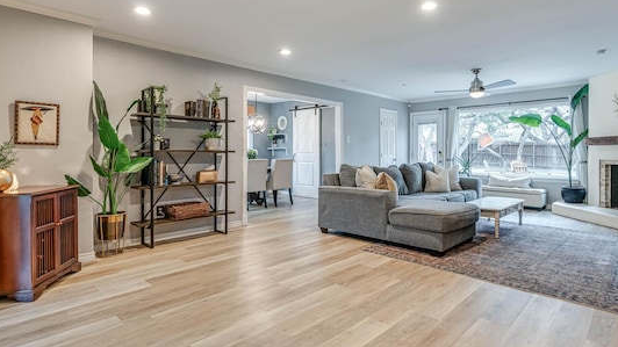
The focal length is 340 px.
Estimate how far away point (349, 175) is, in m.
5.094
